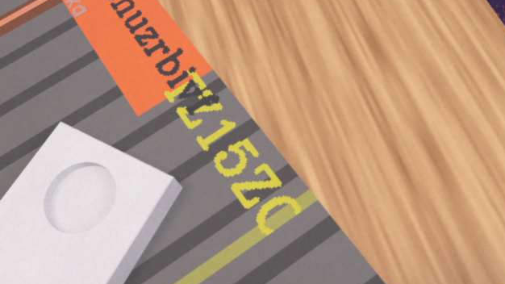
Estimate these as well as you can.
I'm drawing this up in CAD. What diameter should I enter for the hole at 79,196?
0.03 metres

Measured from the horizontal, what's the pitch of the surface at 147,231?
90 degrees

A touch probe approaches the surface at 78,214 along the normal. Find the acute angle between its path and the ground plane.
90 degrees

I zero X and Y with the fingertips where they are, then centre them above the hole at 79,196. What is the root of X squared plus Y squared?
0.08 metres

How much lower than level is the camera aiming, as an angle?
63 degrees

